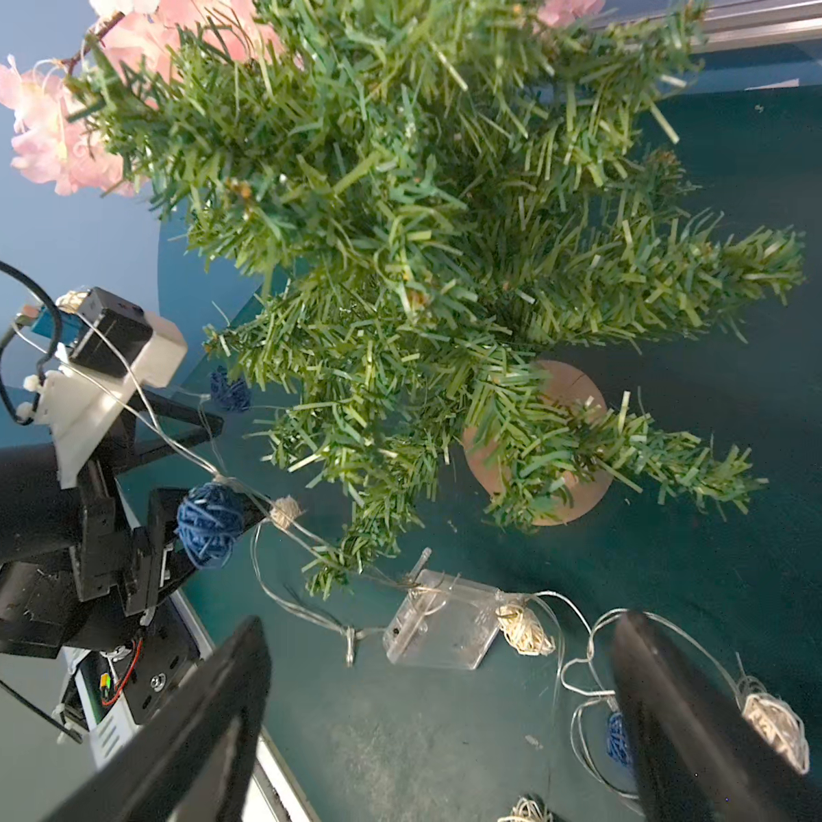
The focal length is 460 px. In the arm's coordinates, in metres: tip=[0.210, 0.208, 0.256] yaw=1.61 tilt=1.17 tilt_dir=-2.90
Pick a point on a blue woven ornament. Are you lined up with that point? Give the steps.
Blue woven ornament: pixel (207, 509)
Spot straight below the gripper: (616, 740)
Gap right in the picture ≈ -0.185 m
Gap up in the picture ≈ 0.097 m
Picture right, in the arm's axes = (cos(yaw), sin(yaw)) = (cos(1.61), sin(1.61)) = (-0.039, 0.999)
Picture up, in the arm's axes = (-sin(yaw), cos(yaw)) = (-0.999, -0.039)
Move = gap right * picture right + gap up * picture up = -0.185 * (-0.039, 0.999) + 0.097 * (-0.999, -0.039) = (-0.090, -0.189) m
Target = tip + move = (0.210, 0.208) + (-0.090, -0.189) = (0.120, 0.019) m
Distance to move = sqrt((-0.090)^2 + (-0.189)^2) = 0.209 m
Lined up (within 0.02 m)? 0.209 >= 0.02, so no
